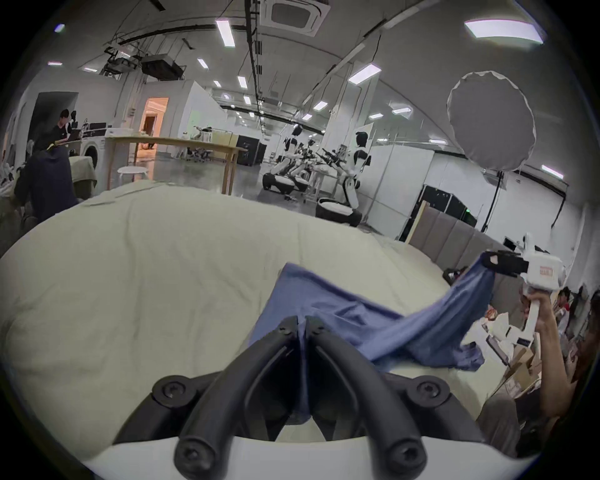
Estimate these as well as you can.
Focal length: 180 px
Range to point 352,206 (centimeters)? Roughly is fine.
270 centimeters

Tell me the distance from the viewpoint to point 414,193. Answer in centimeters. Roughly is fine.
246 centimeters

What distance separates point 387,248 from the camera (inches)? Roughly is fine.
38 inches

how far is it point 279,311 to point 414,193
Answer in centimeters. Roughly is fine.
301 centimeters

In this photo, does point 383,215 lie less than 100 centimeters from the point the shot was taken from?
No

